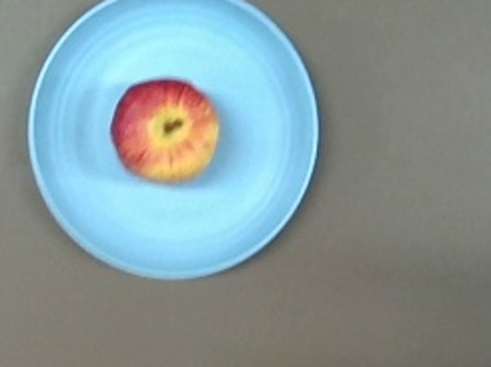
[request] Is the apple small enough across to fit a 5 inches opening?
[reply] Yes.
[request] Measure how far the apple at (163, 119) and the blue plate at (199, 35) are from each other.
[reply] About 3.4 inches.
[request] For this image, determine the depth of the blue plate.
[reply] About 21.2 inches.
